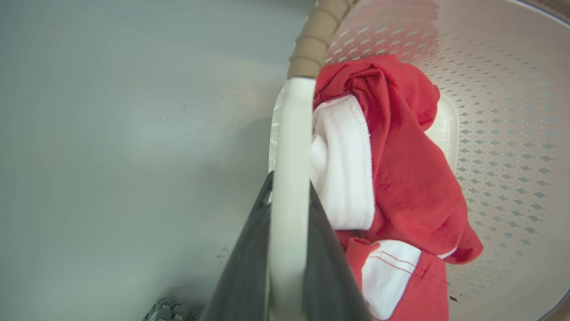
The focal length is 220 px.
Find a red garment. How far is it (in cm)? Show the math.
Pixel: (420, 215)
Opposite edges: (365, 59), (418, 248)
Apparent span = √((418 − 365)² + (248 − 59)²) = 196 px
Actual span ≈ 13.4 cm
Distance = focal length × actual span ÷ apparent span = 220 × 13.4 ÷ 196 = 15.0 cm
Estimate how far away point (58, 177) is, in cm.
23.9
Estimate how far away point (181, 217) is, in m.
0.27
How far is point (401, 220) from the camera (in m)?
0.15
